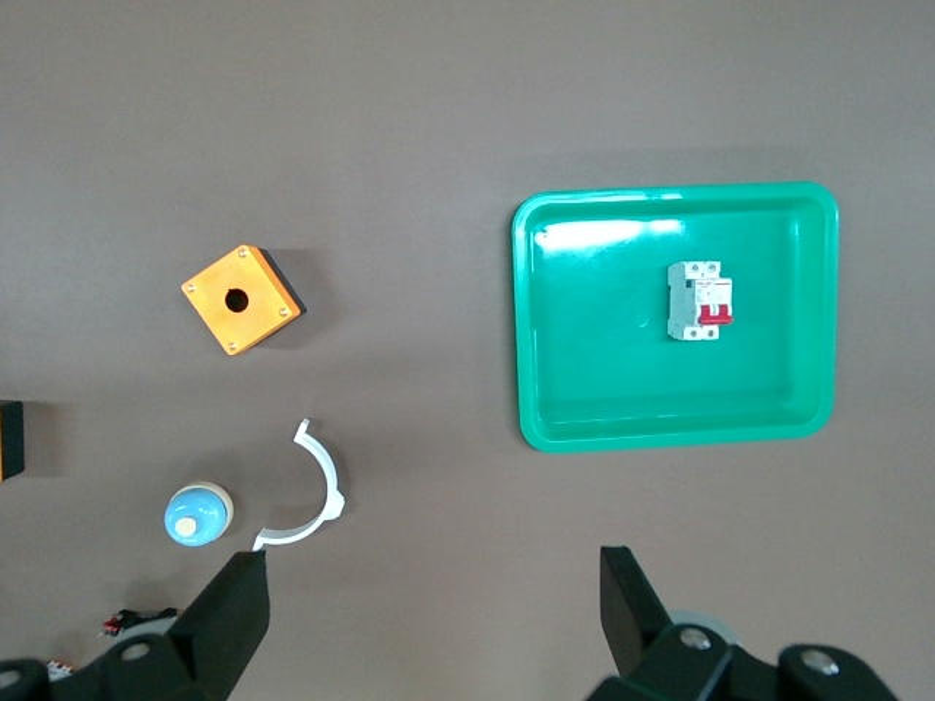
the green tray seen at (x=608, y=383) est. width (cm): 34
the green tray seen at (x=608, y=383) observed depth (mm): 607
